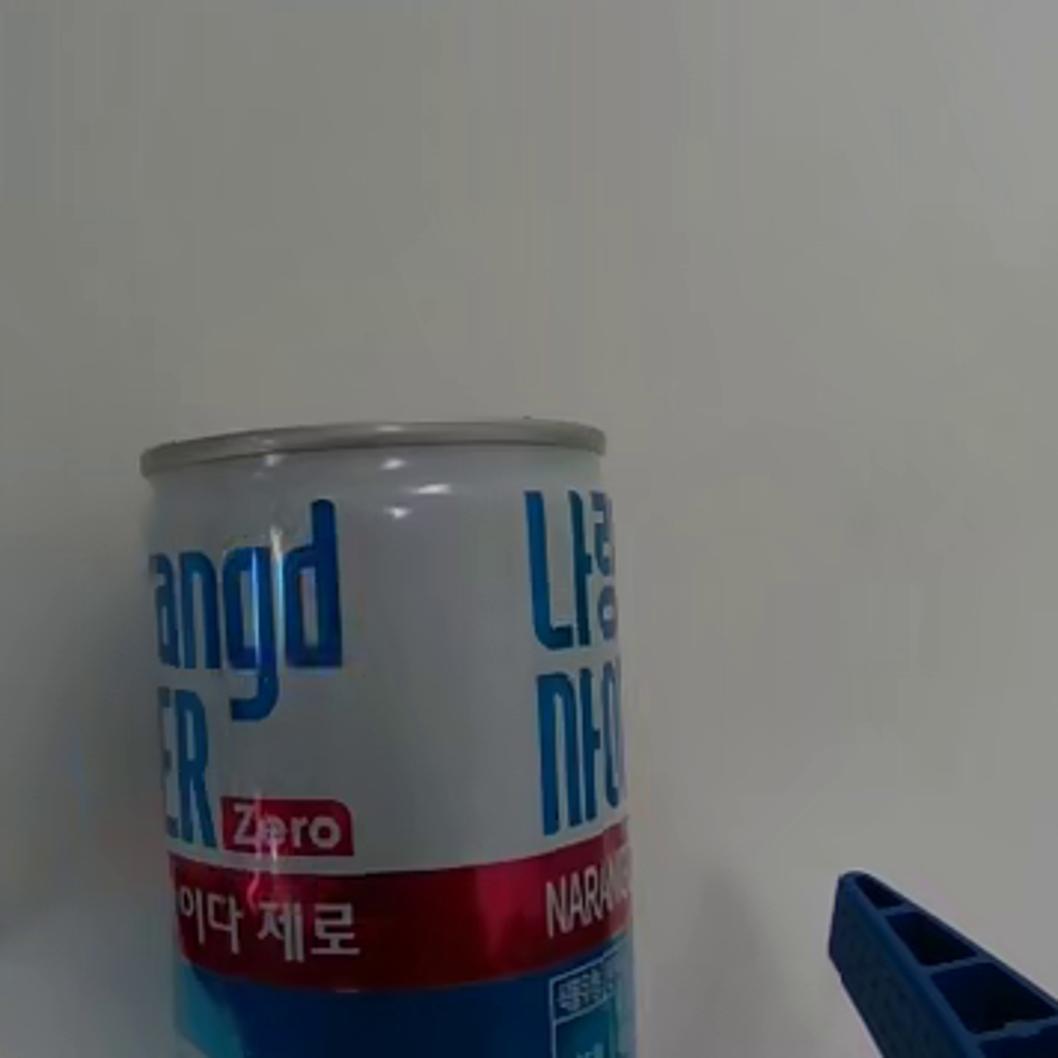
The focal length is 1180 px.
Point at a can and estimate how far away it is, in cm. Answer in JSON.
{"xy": [405, 967], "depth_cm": 11.2}
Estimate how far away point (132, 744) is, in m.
0.152
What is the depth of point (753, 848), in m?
0.184
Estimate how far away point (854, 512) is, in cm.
18.9
